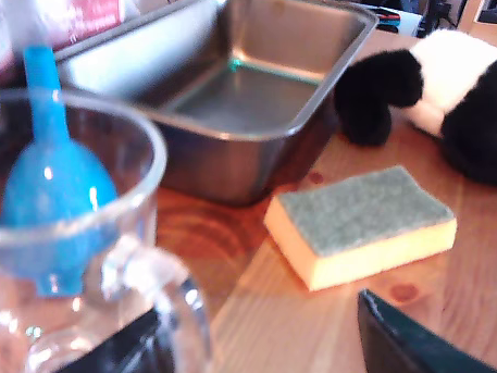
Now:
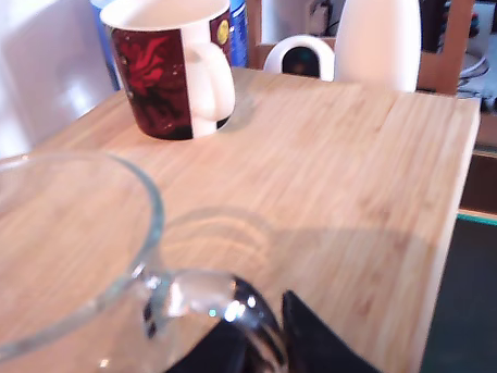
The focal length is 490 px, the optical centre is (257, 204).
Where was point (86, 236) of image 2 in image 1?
out of view
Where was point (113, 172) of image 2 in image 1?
out of view
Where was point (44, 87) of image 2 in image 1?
out of view
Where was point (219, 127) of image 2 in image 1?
out of view
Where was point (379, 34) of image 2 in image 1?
out of view
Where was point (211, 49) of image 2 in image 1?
out of view
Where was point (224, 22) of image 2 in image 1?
out of view
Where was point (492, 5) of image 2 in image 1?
[422, 17]
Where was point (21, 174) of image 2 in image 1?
out of view
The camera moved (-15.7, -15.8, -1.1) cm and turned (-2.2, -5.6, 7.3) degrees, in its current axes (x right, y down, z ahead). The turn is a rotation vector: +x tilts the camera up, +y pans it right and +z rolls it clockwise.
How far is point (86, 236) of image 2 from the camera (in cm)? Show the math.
Same point in image 1: out of view, so can't triangulate
Estimated depth ~ 26.4 cm
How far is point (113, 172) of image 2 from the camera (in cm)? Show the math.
Same point in image 1: out of view, so can't triangulate
Estimated depth ~ 30.9 cm
